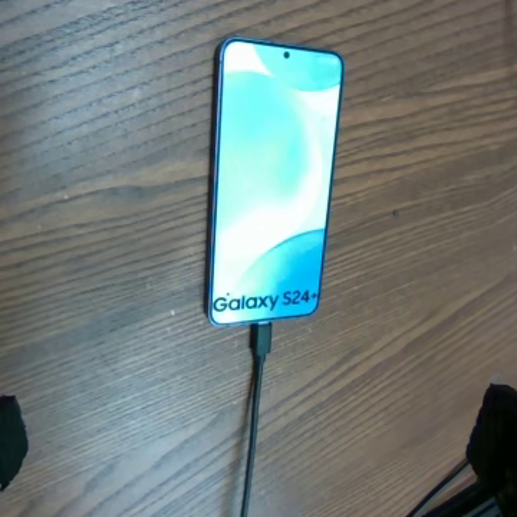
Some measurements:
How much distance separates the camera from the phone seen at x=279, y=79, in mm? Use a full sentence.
In this image, the depth of the phone seen at x=279, y=79 is roughly 249 mm.

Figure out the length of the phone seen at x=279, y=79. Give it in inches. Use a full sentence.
The maximum extent of the phone seen at x=279, y=79 is roughly 6.2 in.

